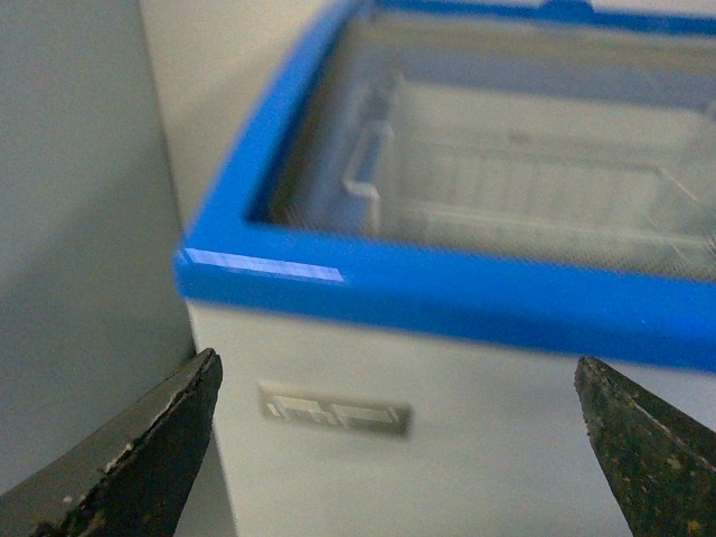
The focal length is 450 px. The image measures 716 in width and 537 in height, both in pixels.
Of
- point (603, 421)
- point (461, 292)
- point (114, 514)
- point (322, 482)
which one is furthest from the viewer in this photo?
point (322, 482)

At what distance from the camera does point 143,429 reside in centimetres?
7.2

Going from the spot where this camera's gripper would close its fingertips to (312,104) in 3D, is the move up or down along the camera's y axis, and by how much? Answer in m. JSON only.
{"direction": "up", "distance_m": 0.129}

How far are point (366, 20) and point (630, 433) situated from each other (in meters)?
0.45

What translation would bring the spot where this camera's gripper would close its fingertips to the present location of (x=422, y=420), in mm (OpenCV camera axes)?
(22, 47, 109)

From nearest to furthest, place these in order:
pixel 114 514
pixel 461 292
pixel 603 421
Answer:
pixel 114 514 → pixel 603 421 → pixel 461 292

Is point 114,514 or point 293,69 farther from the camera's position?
point 293,69

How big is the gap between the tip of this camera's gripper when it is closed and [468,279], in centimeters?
7.7

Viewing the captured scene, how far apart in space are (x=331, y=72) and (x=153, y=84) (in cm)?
57.2

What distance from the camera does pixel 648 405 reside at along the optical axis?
0.08m

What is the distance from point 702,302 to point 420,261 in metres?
0.10

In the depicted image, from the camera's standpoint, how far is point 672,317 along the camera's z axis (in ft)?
0.53

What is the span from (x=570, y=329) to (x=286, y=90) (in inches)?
7.96

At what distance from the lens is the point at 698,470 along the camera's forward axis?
0.07 m

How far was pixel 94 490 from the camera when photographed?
0.06 m

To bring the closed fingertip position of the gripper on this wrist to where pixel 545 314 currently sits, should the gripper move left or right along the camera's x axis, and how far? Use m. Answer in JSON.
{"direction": "right", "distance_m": 0.060}

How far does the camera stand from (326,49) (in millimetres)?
324

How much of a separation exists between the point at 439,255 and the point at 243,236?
0.260 ft

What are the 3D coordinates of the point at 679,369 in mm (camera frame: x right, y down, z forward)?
(126, 37, 173)

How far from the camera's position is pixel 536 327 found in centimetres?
16.8

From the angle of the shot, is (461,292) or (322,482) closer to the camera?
(461,292)

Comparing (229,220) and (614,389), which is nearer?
(614,389)

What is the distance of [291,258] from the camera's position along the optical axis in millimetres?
175

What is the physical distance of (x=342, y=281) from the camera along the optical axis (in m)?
0.17

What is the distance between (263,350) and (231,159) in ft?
0.30

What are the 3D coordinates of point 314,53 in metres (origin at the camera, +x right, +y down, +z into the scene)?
(-0.030, -0.154, 0.308)

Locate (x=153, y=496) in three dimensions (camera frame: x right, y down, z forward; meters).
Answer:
(-0.034, 0.037, 0.074)
